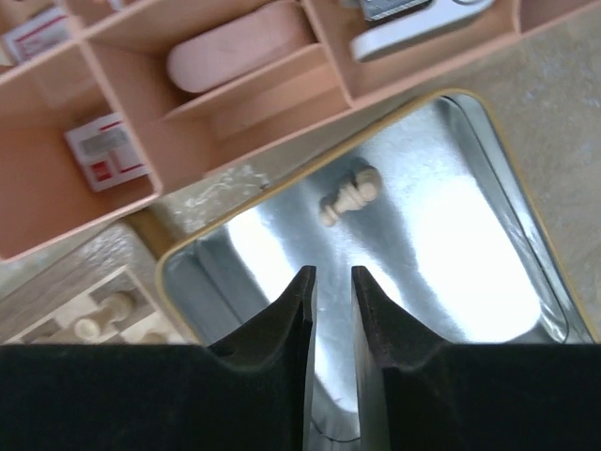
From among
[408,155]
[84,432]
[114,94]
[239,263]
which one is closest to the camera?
[84,432]

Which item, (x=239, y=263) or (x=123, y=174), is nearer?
(x=123, y=174)

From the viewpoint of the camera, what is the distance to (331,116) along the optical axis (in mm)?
198

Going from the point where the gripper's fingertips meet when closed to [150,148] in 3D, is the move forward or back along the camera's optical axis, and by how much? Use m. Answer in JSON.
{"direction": "forward", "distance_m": 0.018}

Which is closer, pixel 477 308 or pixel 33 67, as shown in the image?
pixel 33 67

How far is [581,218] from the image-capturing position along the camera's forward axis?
8.83 inches

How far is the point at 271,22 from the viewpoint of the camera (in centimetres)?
18.3

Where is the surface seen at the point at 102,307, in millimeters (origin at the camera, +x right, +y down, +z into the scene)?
(-113, 47, 244)

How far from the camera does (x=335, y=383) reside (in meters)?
0.28

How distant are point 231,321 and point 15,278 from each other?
153mm

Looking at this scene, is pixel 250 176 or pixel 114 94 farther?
pixel 250 176

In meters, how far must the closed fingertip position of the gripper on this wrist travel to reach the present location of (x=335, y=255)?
0.10

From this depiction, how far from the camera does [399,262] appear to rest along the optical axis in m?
0.25

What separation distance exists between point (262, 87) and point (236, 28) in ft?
0.10

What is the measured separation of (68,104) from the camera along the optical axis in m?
0.22

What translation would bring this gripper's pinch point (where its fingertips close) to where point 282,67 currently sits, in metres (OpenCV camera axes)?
(-0.020, -0.086, 0.031)

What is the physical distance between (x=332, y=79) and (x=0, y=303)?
0.24m

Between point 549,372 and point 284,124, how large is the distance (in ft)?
0.68

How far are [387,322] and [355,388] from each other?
0.679ft

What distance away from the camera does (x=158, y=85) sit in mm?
188

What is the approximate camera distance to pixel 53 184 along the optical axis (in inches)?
8.90

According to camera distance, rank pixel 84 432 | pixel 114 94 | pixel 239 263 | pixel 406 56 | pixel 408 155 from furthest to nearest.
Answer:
pixel 239 263 → pixel 408 155 → pixel 406 56 → pixel 114 94 → pixel 84 432

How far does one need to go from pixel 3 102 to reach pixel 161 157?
0.07 meters

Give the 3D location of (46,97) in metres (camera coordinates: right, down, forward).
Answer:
(-0.115, -0.058, 0.196)

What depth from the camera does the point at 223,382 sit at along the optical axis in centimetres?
4.1

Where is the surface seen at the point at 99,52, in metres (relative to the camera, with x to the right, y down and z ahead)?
(-0.074, -0.064, 0.158)

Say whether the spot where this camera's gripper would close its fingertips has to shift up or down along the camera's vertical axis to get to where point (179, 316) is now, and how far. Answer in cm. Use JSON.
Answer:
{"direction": "down", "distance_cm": 3.0}
